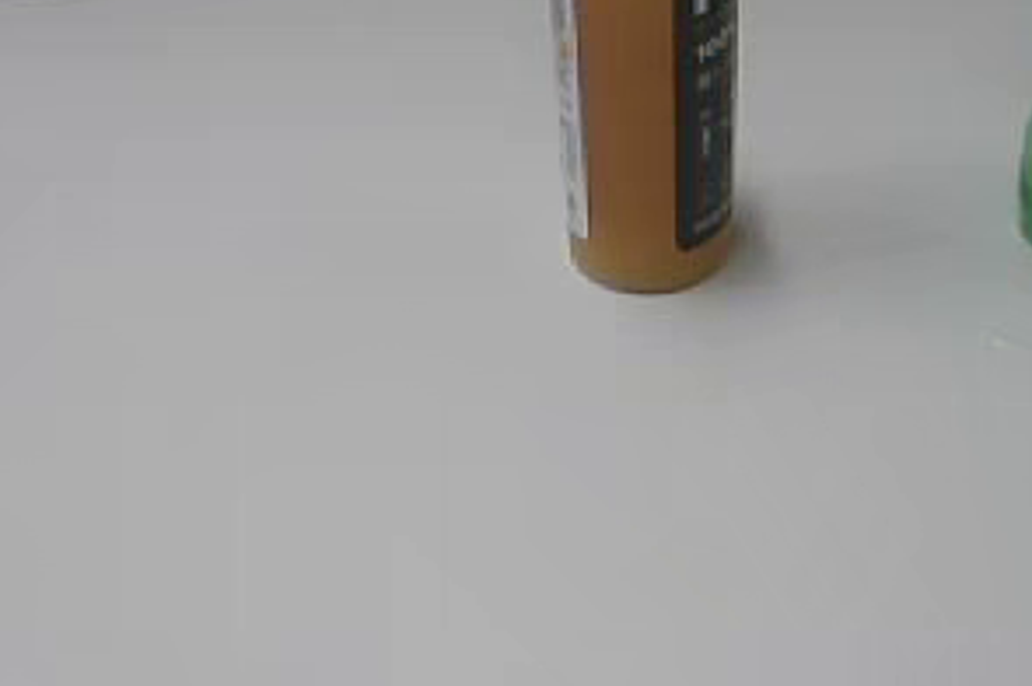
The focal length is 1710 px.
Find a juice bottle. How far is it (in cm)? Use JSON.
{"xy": [645, 36], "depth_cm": 42.3}
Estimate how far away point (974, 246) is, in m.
0.488
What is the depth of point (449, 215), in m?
0.509
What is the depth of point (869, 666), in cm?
38.7
